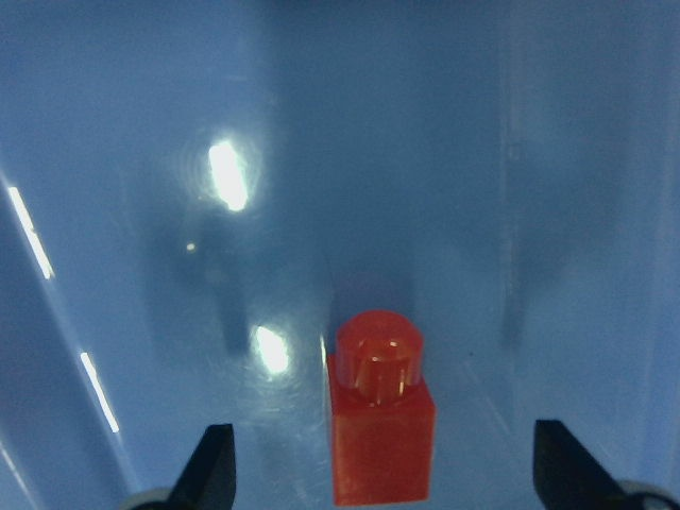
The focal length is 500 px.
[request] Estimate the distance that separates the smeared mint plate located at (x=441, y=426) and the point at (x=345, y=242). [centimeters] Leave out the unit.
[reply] Not found
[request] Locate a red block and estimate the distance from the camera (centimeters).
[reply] (x=380, y=424), 14.8 cm
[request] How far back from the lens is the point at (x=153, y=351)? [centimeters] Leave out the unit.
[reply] 17.2
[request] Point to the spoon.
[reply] No spoon visible
